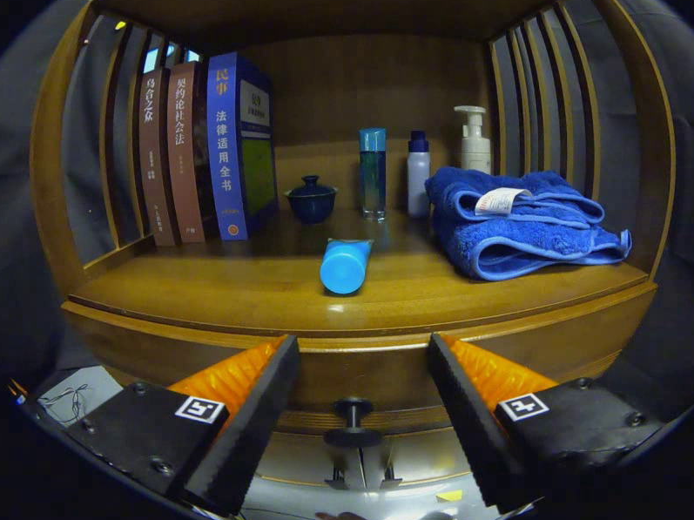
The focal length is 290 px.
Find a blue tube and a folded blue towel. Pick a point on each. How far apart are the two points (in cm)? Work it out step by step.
Blue tube: at (347, 265), depth ~ 18.8 cm
Folded blue towel: at (522, 226), depth ~ 19.3 cm
Offset across the image ~ 13.6 cm
Depth offset = 19.3 - 18.8 = 0.5 cm
Total distance = sqrt(offset across the image**2 + depth offset**2) = sqrt(13.6**2 + 0.5**2) = 13.6 cm
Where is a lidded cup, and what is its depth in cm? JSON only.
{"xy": [310, 199], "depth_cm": 36.7}
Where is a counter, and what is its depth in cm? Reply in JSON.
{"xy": [236, 290], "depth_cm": 19.6}
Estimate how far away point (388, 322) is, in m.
0.153
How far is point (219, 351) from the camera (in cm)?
13.0
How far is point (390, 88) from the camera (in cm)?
42.6
